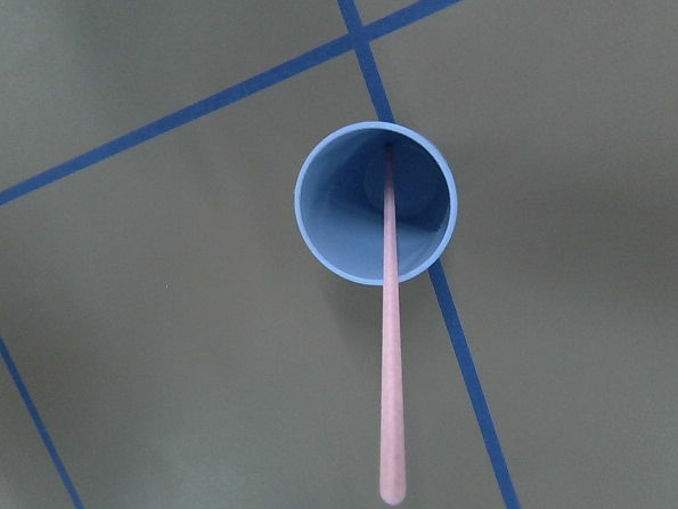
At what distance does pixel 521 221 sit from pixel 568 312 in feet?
0.222

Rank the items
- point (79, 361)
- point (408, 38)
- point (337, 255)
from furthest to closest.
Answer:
point (79, 361), point (408, 38), point (337, 255)

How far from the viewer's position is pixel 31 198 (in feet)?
1.413

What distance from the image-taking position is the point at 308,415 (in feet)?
1.370

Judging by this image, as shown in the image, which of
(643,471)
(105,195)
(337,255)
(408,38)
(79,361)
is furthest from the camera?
(79,361)

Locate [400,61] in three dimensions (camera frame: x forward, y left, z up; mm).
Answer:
(332, -39, 122)

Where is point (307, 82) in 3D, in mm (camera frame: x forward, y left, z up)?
(351, 21, 114)

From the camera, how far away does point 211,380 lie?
17.03 inches

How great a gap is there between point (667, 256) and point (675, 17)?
137 mm

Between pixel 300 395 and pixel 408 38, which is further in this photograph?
pixel 300 395

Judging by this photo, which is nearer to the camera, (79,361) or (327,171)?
(327,171)

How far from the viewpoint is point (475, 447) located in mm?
388

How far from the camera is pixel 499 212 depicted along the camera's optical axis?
1.120 feet

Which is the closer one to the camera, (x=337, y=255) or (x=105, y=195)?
(x=337, y=255)

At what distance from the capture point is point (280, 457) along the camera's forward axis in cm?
43.4

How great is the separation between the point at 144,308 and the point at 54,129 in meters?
0.156

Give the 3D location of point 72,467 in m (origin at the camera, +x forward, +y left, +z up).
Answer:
(0.498, 0.253, -0.201)

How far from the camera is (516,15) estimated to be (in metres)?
0.310

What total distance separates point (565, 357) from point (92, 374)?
38.6 cm

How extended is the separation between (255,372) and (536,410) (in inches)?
8.30

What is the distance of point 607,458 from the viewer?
0.365 metres

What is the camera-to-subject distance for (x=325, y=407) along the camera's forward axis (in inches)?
16.22

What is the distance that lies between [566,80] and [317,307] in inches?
8.75
